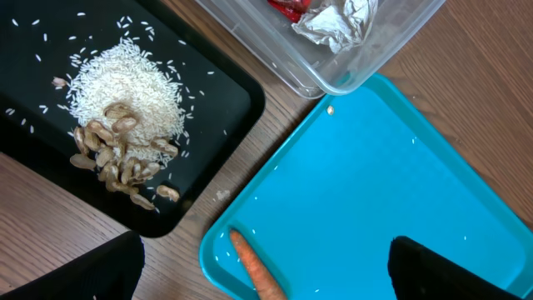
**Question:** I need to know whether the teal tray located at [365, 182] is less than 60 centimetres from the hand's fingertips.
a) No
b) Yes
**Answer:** b)

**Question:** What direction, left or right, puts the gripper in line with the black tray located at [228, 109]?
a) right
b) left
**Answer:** b)

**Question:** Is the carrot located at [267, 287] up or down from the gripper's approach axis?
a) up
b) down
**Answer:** b)

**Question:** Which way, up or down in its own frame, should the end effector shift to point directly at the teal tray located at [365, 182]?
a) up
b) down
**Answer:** b)

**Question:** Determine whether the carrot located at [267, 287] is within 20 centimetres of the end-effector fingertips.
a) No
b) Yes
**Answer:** a)

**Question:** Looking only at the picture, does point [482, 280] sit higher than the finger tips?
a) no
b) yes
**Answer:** a)

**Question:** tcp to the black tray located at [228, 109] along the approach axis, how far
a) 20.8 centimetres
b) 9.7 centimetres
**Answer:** a)

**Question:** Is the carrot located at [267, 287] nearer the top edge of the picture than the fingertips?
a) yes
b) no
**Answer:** b)

